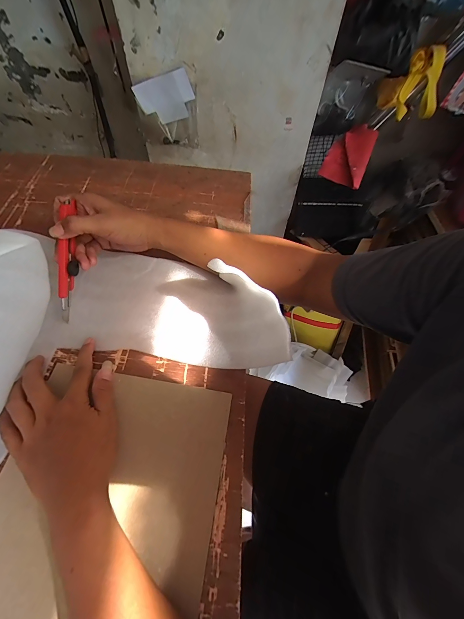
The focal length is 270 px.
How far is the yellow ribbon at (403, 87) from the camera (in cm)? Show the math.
Endpoints: (425, 46), (425, 119)
Real size: about 16.2 cm
Size in the image = 119 - 46 = 73 px
Depth = focal length * real size / size in the image = 270 * 16.2 / 73 = 59.9 cm
